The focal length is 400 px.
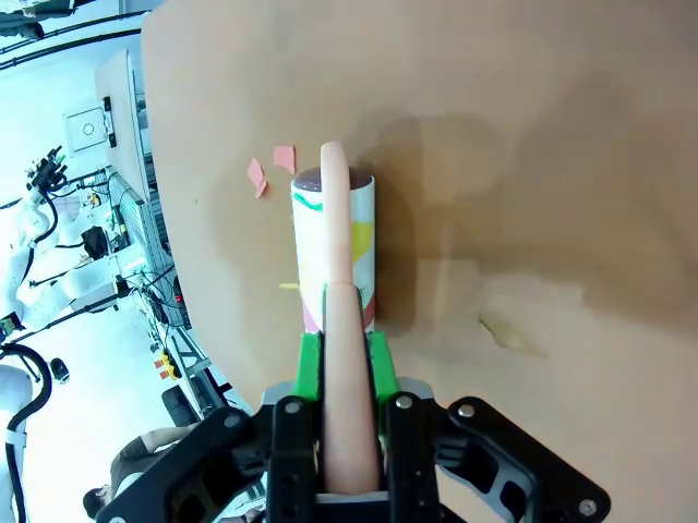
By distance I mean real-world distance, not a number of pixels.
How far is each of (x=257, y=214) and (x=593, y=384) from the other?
299mm

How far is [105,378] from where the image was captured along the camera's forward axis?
9.646ft

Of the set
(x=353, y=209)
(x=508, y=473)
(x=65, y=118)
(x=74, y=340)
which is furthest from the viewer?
(x=74, y=340)

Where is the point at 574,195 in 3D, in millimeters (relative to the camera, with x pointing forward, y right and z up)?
(130, 84, 27)

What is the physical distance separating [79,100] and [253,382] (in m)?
3.169

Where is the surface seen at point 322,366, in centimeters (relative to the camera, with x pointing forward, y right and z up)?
(13.5, -1.0, -3.4)

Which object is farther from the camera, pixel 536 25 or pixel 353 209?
pixel 353 209

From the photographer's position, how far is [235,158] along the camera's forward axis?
35.9 cm

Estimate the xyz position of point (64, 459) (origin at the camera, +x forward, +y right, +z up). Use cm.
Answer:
(228.3, -223.7, -149.8)

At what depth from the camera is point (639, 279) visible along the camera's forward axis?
0.381 ft

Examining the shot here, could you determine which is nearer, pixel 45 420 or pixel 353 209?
pixel 353 209

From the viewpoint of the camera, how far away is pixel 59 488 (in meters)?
2.120

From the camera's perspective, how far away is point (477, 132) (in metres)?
0.157

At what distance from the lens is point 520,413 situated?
180 mm

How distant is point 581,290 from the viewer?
13.8 cm

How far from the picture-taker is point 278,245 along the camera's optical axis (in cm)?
34.2

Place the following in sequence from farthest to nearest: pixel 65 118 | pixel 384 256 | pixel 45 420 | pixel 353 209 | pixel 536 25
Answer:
1. pixel 45 420
2. pixel 65 118
3. pixel 384 256
4. pixel 353 209
5. pixel 536 25

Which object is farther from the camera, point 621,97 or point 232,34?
point 232,34

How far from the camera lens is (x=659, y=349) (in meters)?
0.114

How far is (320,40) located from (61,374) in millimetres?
2464

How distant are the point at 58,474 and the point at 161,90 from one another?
3.208 meters

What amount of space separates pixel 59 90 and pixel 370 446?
11.495ft

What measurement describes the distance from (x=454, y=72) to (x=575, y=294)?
0.351 ft
